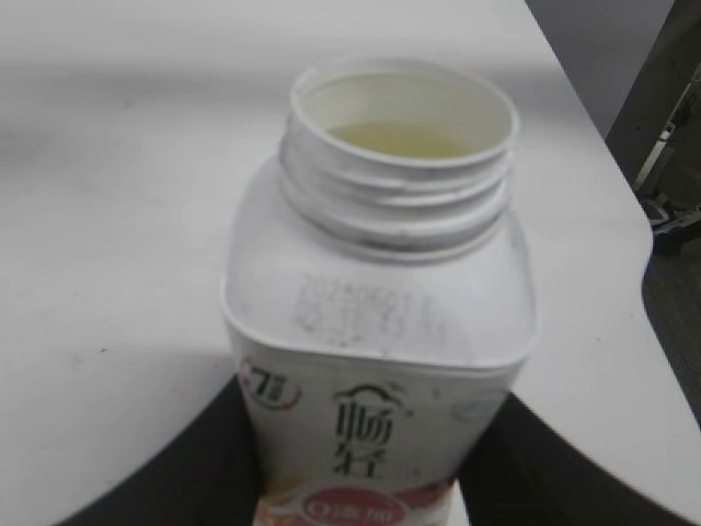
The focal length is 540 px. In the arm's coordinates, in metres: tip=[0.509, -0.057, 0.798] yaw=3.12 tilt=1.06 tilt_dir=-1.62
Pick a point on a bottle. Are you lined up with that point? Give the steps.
Bottle: pixel (383, 328)
Where the gripper would land if lowered straight down: (351, 472)
Error right in the picture: about -0.001 m
Error up in the picture: about -0.008 m, after correcting for the viewing angle (in raw pixels, the point is above the landing spot)
Picture right, in the arm's axes = (cos(yaw), sin(yaw)) = (cos(3.12), sin(3.12)) = (-1.000, 0.022)
Picture up, in the arm's axes = (-sin(yaw), cos(yaw)) = (-0.022, -1.000)
Move = error right * picture right + error up * picture up = -0.001 * (-1.000, 0.022) + (-0.008) * (-0.022, -1.000) = (0.001, 0.008) m
Target = tip + move = (0.509, -0.057) + (0.001, 0.008) = (0.510, -0.049) m
Distance to move = sqrt(0.001^2 + 0.008^2) = 0.008 m
Lined up (within 0.02 m)? 0.008 < 0.02, so yes
